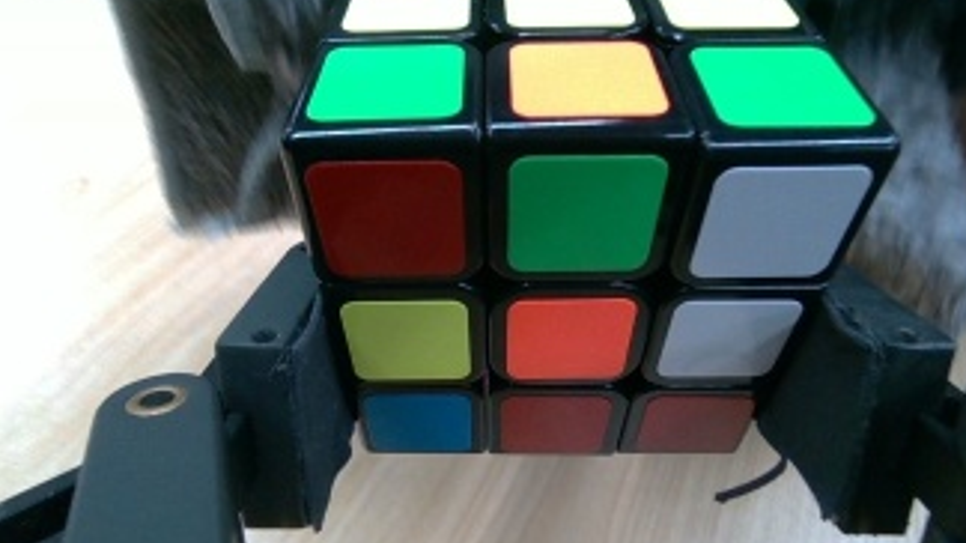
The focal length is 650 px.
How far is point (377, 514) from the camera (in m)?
0.176
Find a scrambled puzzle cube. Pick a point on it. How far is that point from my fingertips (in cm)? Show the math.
Where the fingertips would meet: pixel (537, 308), depth ≈ 11.4 cm
Scrambled puzzle cube: pixel (573, 192), depth ≈ 6.8 cm
Forward = object depth − fingertip depth = 6.8 − 11.4 = -4.6 cm
Right of the fingertips ≈ 0.0 cm
Down from the fingertips ≈ -1.5 cm
Straight-line distance = √(forward² + right² + down²) = √((-4.6)² + 0.0² + (-1.5)²) = 4.8 cm
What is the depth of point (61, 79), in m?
0.306
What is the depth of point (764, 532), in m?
0.186
